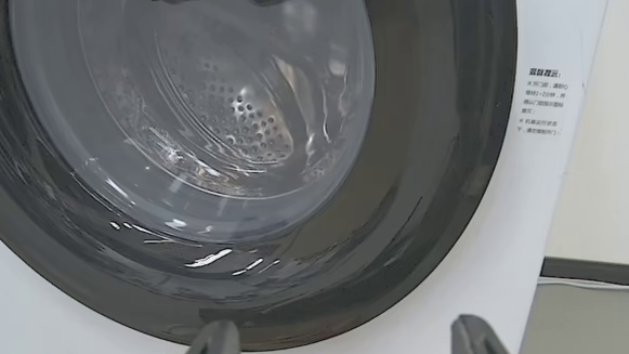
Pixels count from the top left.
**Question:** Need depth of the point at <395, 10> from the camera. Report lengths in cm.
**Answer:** Approximately 41.1 centimeters.

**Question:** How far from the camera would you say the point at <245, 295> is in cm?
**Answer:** Approximately 50.9 centimeters.

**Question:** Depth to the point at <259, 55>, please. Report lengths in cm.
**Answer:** Approximately 49.7 centimeters.

